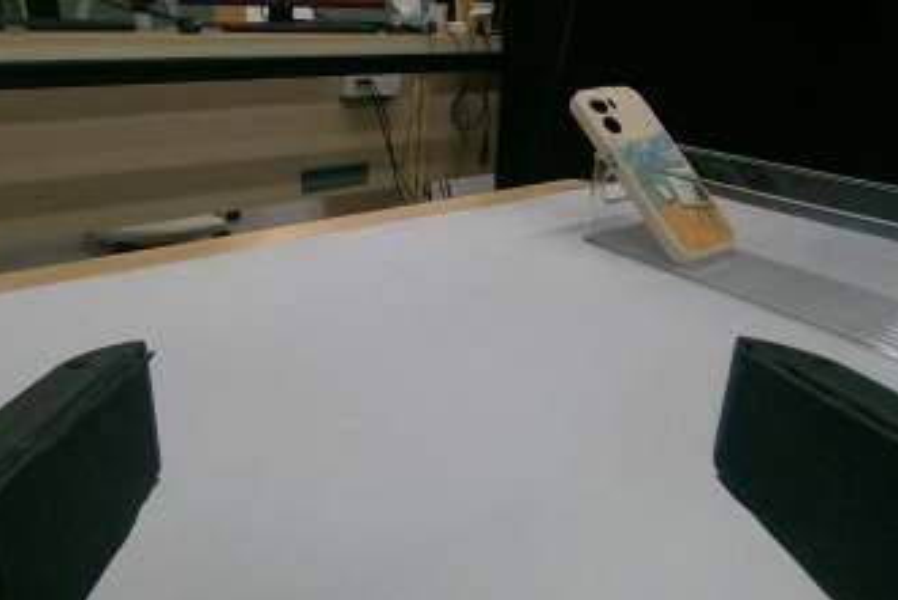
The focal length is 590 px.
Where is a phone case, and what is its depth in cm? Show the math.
Location: (636, 147)
Edges: (597, 89), (708, 253)
Span in the image = √((708 - 597)² + (253 - 89)²) = 198 px
Physical span ≈ 16.6 cm
Depth = focal length × physical span / span in the image = 590 × 16.6 / 198 = 49.5 cm
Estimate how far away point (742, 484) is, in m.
0.091
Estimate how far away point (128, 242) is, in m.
1.890
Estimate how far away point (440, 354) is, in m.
0.333
